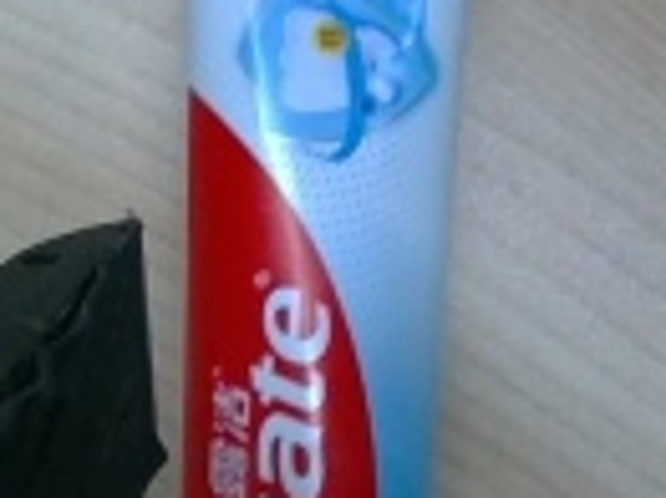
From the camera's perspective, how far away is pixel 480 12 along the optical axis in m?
0.197

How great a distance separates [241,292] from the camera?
16.4 cm

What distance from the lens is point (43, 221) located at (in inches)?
7.50

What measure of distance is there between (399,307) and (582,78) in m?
0.060

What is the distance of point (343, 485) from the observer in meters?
0.160

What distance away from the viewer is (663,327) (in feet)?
0.640

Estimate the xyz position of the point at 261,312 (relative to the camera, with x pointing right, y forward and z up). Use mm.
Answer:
(-10, 163, -9)

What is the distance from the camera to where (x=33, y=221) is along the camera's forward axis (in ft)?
0.625

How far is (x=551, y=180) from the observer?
19.5 cm

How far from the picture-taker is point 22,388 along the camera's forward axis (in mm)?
75

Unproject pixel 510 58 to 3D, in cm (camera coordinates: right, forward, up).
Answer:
(3.2, 19.7, 3.4)

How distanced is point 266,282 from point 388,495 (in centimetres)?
3.6

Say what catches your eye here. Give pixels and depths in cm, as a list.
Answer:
- tube [312,373]: 16.2 cm

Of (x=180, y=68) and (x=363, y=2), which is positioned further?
(x=180, y=68)

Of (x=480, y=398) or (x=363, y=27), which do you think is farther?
(x=480, y=398)

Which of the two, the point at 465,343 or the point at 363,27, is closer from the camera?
the point at 363,27

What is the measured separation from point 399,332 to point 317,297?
0.047ft
